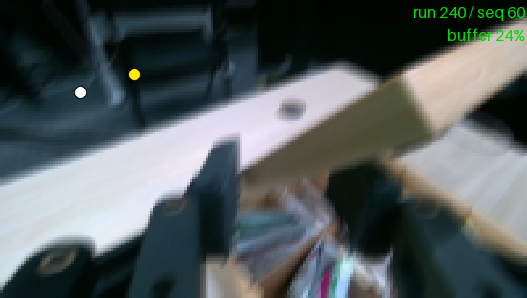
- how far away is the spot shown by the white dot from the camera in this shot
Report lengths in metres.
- Estimated at 1.67 meters.
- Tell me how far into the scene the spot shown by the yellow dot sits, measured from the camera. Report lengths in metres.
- Looks like 1.08 meters.
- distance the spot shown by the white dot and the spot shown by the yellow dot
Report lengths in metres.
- That's roughly 0.86 meters.
